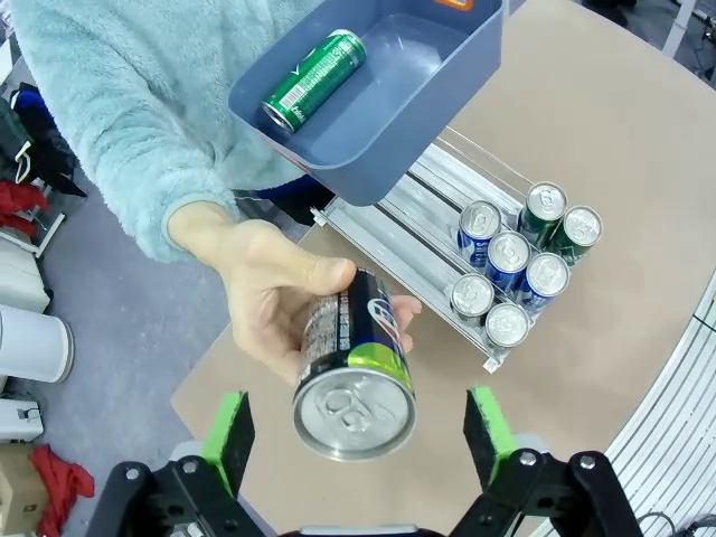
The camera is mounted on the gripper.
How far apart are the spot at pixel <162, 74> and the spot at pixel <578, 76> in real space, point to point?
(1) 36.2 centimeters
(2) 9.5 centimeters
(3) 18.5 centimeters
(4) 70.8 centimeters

(4)

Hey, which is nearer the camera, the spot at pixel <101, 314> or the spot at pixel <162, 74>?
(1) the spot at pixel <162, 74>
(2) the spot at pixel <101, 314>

(1)

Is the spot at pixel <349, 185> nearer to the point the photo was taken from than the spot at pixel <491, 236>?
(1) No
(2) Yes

(2)

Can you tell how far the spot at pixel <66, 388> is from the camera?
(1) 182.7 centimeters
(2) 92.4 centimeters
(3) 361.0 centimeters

(1)

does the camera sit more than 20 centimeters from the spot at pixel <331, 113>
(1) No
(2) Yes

(2)

